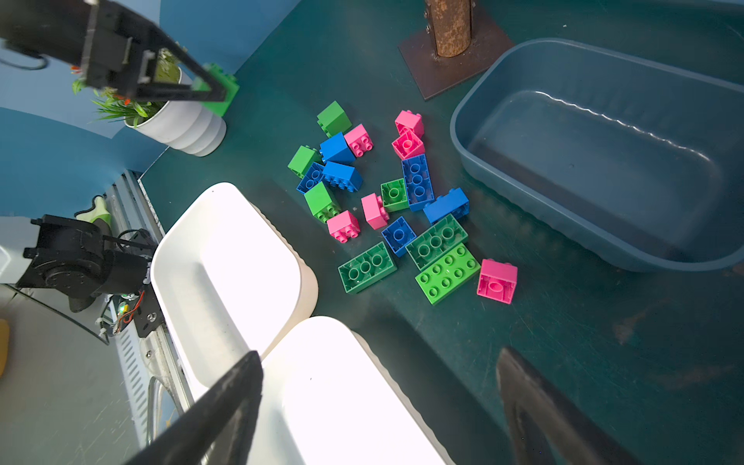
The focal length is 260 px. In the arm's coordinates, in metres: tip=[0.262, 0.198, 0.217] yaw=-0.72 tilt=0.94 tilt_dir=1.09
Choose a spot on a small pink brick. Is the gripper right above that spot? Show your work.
Small pink brick: pixel (497, 283)
Spot straight below the gripper: (433, 349)
Gap right in the picture: about 0.069 m
Gap up in the picture: about 0.054 m
Picture right, in the arm's axes = (cos(yaw), sin(yaw)) = (cos(-0.72), sin(-0.72)) = (0.752, -0.659)
Picture up, in the arm's axes = (-sin(yaw), cos(yaw)) = (0.659, 0.752)
Move = gap right * picture right + gap up * picture up = 0.069 * (0.752, -0.659) + 0.054 * (0.659, 0.752) = (0.087, -0.005) m
Target = tip + move = (0.262, 0.198) + (0.087, -0.005) = (0.349, 0.193) m
Length of the move = sqrt(0.087^2 + (-0.005)^2) = 0.087 m
Lined up (within 0.02 m)? 0.087 >= 0.02, so no
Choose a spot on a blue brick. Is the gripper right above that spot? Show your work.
Blue brick: pixel (453, 204)
Spot straight below the gripper: (433, 349)
Gap right in the picture: about 0.040 m
Gap up in the picture: about 0.136 m
Picture right, in the arm's axes = (cos(yaw), sin(yaw)) = (cos(-0.72), sin(-0.72)) = (0.752, -0.659)
Picture up, in the arm's axes = (-sin(yaw), cos(yaw)) = (0.659, 0.752)
Move = gap right * picture right + gap up * picture up = 0.040 * (0.752, -0.659) + 0.136 * (0.659, 0.752) = (0.120, 0.076) m
Target = tip + move = (0.262, 0.198) + (0.120, 0.076) = (0.382, 0.274) m
Length of the move = sqrt(0.120^2 + 0.076^2) = 0.142 m
Lined up (within 0.02 m)? 0.142 >= 0.02, so no
